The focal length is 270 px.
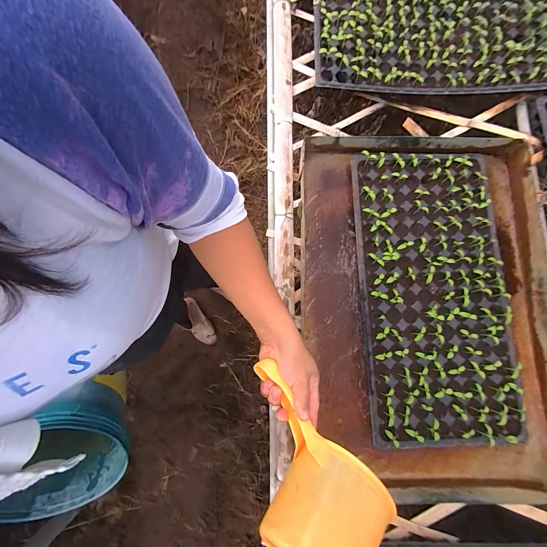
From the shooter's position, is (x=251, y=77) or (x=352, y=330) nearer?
(x=352, y=330)

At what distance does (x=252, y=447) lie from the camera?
1335 millimetres

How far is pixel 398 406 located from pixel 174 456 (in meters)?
1.31

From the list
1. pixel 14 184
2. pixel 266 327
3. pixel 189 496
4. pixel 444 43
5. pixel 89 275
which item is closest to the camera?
pixel 14 184

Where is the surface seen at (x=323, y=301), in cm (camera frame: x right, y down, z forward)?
(11.2, 6.3, 61.0)

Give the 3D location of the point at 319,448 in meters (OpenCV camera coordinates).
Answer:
(0.066, 0.252, 0.392)

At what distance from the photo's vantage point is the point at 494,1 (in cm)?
72.1

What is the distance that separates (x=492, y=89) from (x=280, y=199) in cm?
63.5

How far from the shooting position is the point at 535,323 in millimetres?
597

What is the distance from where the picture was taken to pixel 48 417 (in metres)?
0.57

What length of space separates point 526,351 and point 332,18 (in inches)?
36.54

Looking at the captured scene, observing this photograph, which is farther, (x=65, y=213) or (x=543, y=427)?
(x=543, y=427)

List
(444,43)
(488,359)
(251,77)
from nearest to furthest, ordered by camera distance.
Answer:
(488,359)
(444,43)
(251,77)

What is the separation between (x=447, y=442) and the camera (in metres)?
0.55

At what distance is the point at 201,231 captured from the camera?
356mm

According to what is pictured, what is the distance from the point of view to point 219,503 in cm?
133.1

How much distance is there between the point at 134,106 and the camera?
146 mm

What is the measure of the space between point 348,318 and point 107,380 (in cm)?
72.8

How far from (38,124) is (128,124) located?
45mm

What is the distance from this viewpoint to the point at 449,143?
64.3 centimetres

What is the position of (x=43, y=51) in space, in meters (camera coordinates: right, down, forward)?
(-0.086, -0.083, 0.101)

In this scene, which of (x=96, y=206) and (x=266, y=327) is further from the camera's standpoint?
(x=266, y=327)

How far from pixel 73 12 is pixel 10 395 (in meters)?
0.22
